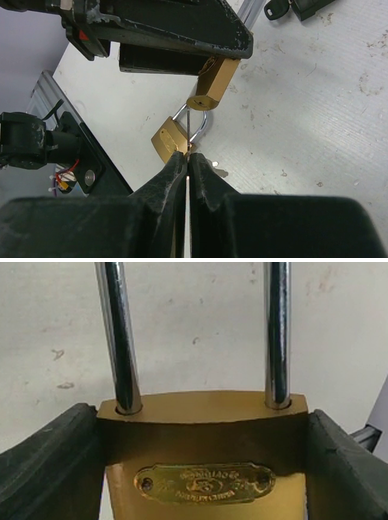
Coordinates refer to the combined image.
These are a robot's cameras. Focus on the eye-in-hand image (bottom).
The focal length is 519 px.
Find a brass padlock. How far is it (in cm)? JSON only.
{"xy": [208, 477], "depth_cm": 14.0}
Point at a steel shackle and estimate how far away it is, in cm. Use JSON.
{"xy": [192, 268], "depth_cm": 33.2}
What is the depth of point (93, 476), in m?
0.12
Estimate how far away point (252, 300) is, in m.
0.40
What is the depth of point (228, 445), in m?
0.14
